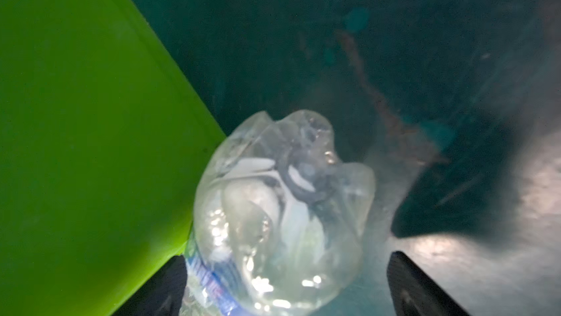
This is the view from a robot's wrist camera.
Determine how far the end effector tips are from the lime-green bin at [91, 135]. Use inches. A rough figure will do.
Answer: About 4 inches
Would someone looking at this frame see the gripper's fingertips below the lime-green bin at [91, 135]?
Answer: Yes
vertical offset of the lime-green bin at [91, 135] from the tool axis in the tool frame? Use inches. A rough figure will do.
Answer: 2 inches up
